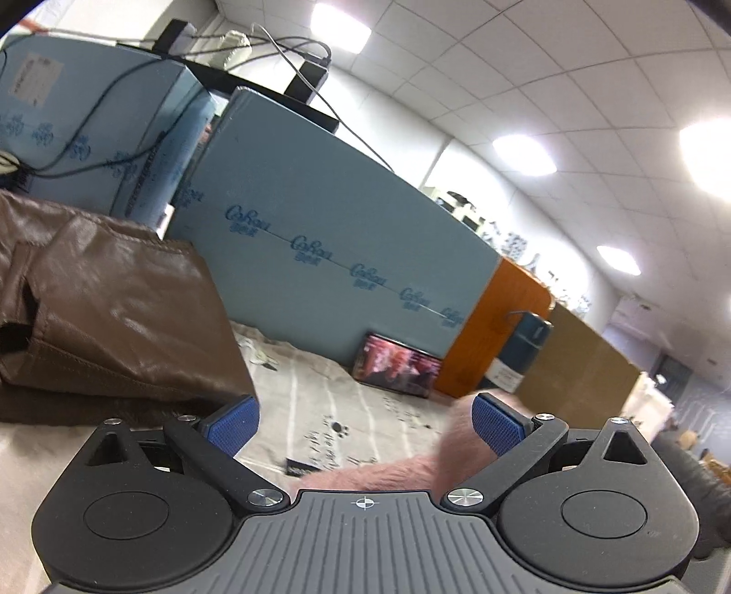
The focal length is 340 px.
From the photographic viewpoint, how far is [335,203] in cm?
40.1

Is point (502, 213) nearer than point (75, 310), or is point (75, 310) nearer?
point (75, 310)

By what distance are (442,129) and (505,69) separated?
1.894m

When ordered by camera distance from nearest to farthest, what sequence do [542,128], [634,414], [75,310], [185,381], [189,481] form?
[189,481] → [75,310] → [185,381] → [634,414] → [542,128]

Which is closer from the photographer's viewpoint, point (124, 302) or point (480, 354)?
point (124, 302)

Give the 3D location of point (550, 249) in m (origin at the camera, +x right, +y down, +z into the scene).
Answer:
(2.809, -1.005, 4.640)

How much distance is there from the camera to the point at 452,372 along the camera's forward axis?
631 millimetres

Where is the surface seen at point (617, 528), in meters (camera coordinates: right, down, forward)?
(0.047, 0.040, 0.041)

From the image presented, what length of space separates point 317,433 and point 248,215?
0.821 feet

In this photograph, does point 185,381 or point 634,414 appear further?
point 634,414

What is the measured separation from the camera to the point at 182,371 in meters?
0.197

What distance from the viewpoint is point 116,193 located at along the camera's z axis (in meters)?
0.303

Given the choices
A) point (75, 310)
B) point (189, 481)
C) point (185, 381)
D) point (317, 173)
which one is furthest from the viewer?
point (317, 173)

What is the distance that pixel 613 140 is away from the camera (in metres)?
1.947

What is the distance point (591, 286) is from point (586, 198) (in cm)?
244.5

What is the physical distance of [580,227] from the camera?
4.064m

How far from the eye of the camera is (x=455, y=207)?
384.7 cm

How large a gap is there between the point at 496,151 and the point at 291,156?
4050mm

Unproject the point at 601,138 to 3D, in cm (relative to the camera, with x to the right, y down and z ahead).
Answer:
(192.6, -145.0, 202.7)

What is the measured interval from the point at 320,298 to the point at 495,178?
14.848ft

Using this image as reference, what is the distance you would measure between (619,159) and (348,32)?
8.894 ft

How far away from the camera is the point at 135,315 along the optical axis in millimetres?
198

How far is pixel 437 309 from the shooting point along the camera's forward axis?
53.0 centimetres
